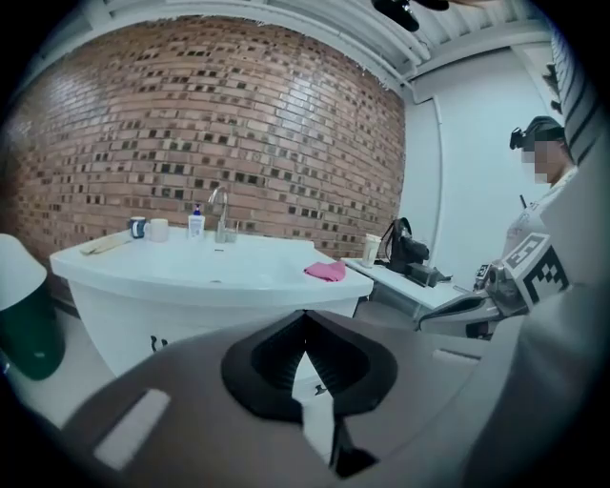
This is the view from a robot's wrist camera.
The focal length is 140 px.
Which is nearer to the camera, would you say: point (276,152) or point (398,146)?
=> point (276,152)
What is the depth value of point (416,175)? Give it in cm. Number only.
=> 103.4
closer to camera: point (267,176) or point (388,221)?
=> point (267,176)
